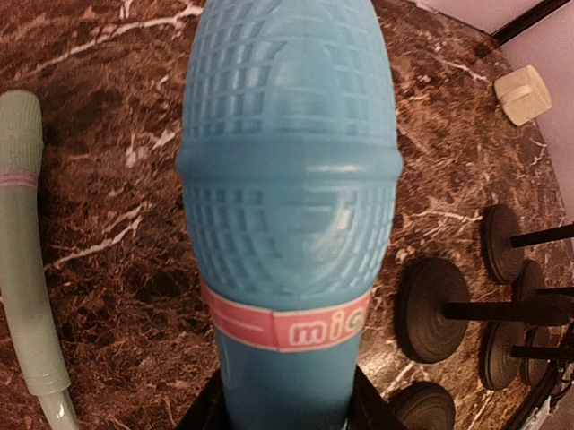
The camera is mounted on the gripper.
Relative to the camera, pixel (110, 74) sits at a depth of 21 cm.
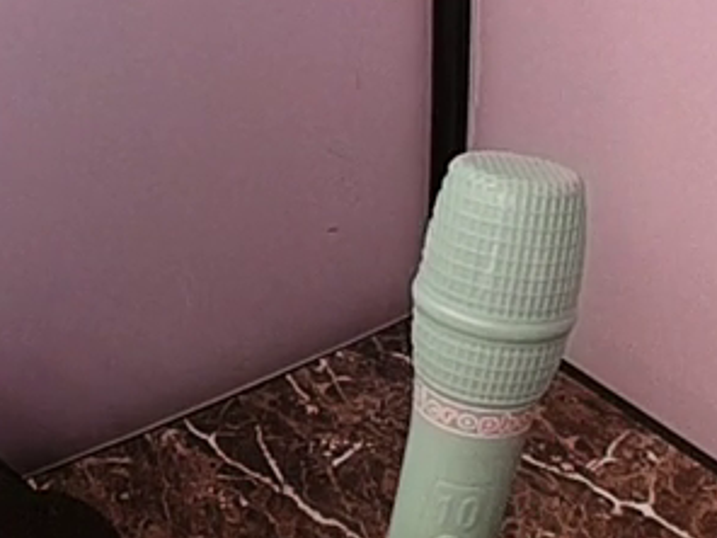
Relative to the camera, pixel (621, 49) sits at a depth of 70 cm.
